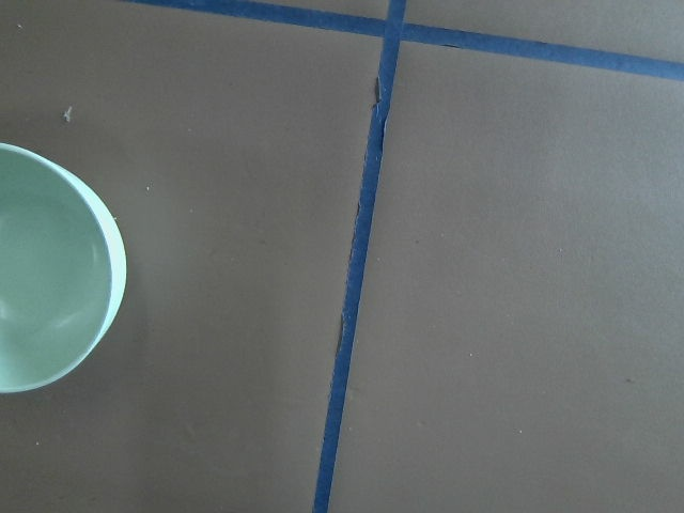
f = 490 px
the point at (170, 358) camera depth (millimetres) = 320
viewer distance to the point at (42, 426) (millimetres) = 328
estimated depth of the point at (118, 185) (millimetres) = 308
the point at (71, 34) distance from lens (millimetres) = 298
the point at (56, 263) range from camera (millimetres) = 303
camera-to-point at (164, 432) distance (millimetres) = 326
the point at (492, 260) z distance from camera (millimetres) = 308
